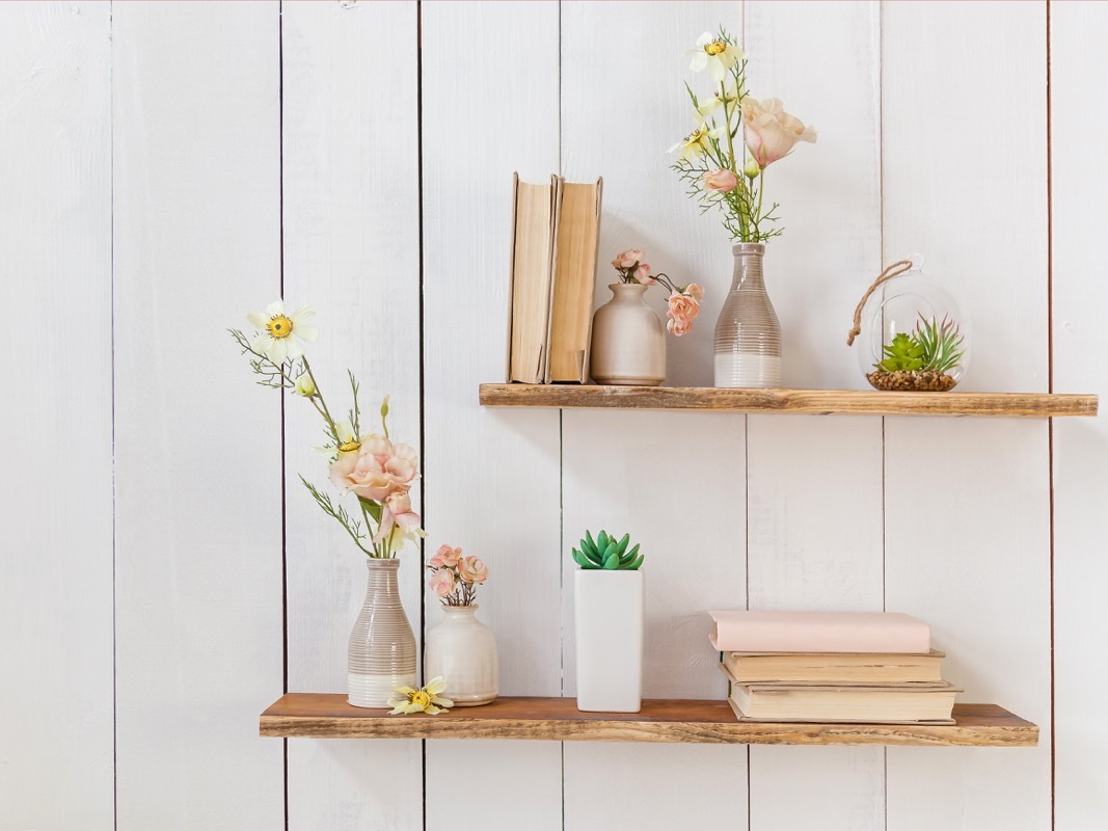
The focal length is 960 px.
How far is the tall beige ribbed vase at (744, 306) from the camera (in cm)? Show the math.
Endpoints: (747, 242), (747, 388)
Physical size ≈ 17.0 cm
Size in the image = 388 - 242 = 146 px
Distance = focal length · physical size / size in the image = 960 · 17.0 / 146 = 111.8 cm
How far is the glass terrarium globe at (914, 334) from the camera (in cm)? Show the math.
Endpoints: (907, 259), (907, 391)
Physical size ≈ 15.5 cm
Size in the image = 391 - 259 = 132 px
Distance = focal length · physical size / size in the image = 960 · 15.5 / 132 = 112.7 cm
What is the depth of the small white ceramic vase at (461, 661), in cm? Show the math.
Endpoints: (461, 606), (461, 706)
Physical size ≈ 11.7 cm
Size in the image = 706 - 606 = 100 px
Distance = focal length · physical size / size in the image = 960 · 11.7 / 100 = 112.3 cm
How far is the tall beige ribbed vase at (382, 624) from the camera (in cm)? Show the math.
Endpoints: (386, 558), (381, 709)
Physical size ≈ 17.5 cm
Size in the image = √((386 - 381)² + (709 - 558)²) = 151 px
Distance = focal length · physical size / size in the image = 960 · 17.5 / 151 = 111.3 cm
